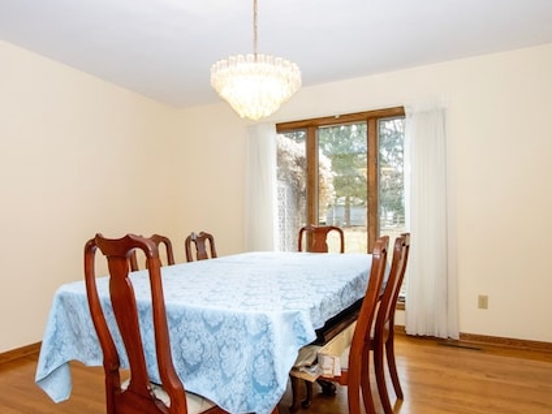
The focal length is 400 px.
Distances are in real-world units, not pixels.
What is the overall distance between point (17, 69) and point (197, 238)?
6.49 ft

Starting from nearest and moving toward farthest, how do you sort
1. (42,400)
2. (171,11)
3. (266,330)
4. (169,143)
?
(266,330) → (42,400) → (171,11) → (169,143)

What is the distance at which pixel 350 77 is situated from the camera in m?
3.95

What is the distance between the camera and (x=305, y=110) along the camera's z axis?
13.7 feet

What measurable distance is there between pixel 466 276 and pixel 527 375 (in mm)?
950

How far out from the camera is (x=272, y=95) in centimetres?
221

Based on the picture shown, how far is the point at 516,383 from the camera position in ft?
8.45

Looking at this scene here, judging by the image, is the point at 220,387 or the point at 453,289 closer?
the point at 220,387

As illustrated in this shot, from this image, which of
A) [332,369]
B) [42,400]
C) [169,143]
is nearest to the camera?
[332,369]

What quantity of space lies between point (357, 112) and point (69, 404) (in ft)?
11.0

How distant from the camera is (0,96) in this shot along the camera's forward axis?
9.55ft

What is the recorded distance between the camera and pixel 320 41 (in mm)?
3128

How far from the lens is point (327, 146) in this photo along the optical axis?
418 cm

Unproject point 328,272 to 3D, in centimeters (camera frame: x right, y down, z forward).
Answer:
(27, 35, 209)

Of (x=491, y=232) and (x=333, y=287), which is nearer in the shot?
(x=333, y=287)

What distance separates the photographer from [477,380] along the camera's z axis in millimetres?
2608

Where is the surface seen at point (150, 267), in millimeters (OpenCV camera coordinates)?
(-364, 175, 1116)

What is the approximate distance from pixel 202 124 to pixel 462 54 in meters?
2.74

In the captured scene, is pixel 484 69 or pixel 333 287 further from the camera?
pixel 484 69

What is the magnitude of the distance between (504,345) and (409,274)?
91 centimetres

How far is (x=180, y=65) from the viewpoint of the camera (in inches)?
139

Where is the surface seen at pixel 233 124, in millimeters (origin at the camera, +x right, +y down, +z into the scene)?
(-492, -932, 4528)

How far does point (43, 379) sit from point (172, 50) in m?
2.59
